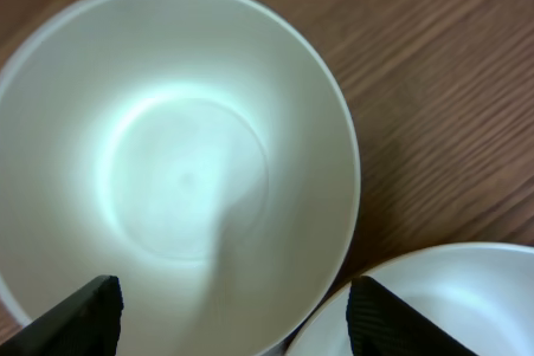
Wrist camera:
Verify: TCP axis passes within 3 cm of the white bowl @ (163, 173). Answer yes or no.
No

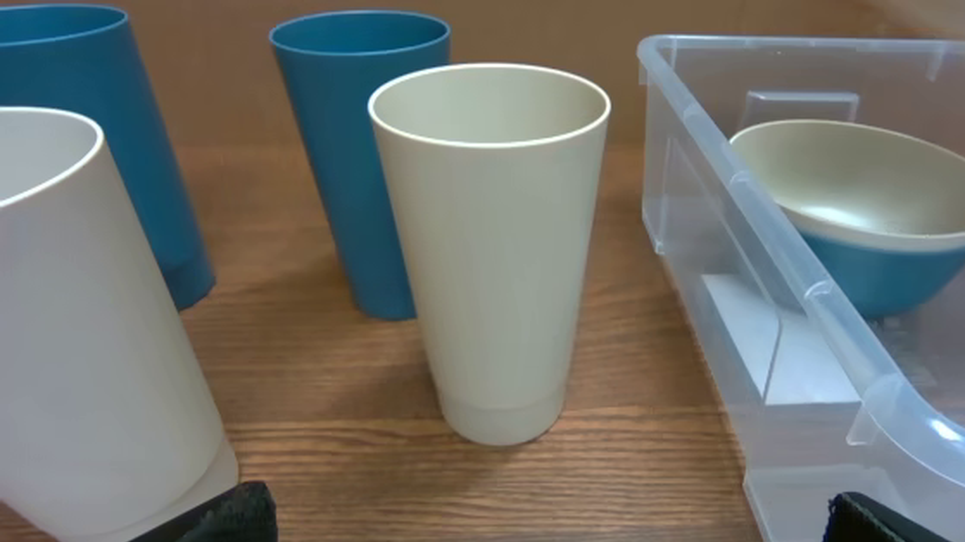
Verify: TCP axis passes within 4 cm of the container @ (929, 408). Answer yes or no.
No

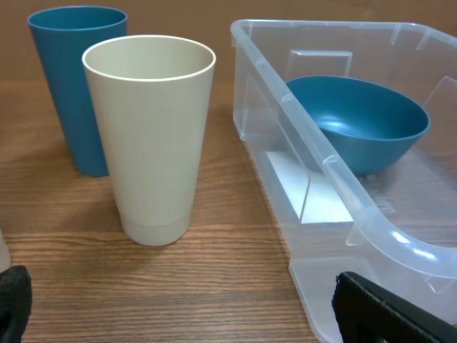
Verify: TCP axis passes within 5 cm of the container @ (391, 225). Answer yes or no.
No

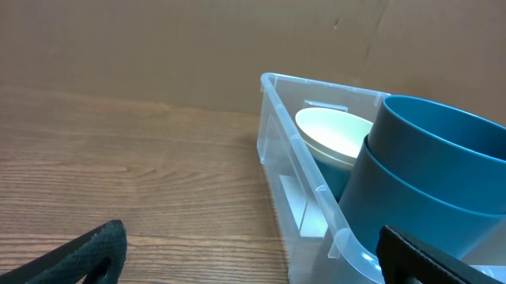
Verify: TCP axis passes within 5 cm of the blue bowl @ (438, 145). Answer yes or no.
No

